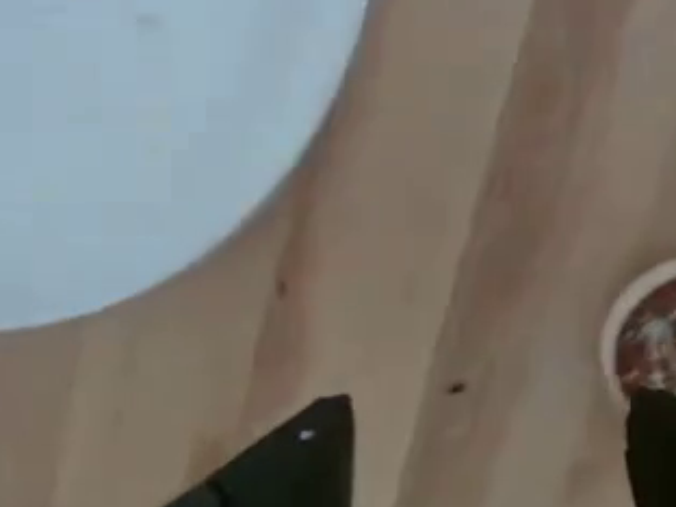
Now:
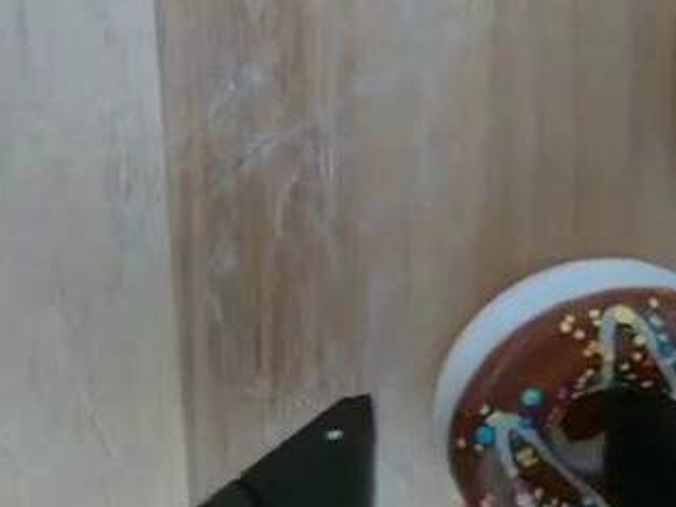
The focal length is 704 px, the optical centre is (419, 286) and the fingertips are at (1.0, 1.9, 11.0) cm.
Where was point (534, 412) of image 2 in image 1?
[675, 324]
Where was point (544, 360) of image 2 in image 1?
out of view
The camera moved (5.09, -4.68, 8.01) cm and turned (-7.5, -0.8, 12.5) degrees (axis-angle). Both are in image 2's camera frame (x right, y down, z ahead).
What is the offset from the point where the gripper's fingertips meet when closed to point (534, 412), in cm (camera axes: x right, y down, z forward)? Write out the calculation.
Same point in image 1: (675, 324)
Lens distortion: small
Without the rotation = (675, 324) rotated by (7.5, 0.8, -12.5) degrees = (680, 174)
Disparity in y = 174 - 412 = -238 px
Pixels from centre = 174 - 286 = -112 px
Depth = (focal length * move down - pixels from centre * move ahead) / disparity = (704 * (-4.68) - (-112) * 8.01) / (-238) = (-3294.72 - (-897.12)) / (-238) = -2397.6 / (-238) = 10.1 cm
Right of the camera = (x - centre x) * depth / focal length = (534 - 419) * 10.1 / 704 = 1.6 cm
Down from the camera = (y - centre y) * depth / focal length = (412 - 286) * 10.1 / 704 = 1.8 cm
From the fingertips = (right, down, depth) - fingertips = (1.6, 1.8, 10.1) - (1.0, 1.9, 11.0) = (0.6, -0.1, -0.9) cm
Is that point where the fingertips would close? yes
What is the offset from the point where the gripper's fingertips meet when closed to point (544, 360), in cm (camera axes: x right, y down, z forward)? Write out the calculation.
Same point in image 1: out of view, so can't triangulate
Estimated depth ~ 9.9 cm
Right of the camera = (x - centre x) * depth / focal length = (544 - 419) * 9.9 / 704 = 1.8 cm
Down from the camera = (y - centre y) * depth / focal length = (360 - 286) * 9.9 / 704 = 1.0 cm
From the fingertips = (right, down, depth) - fingertips = (1.8, 1.0, 9.9) - (1.0, 1.9, 11.0) = (0.8, -0.9, -1.1) cm
Is that point where the fingertips would close? maybe
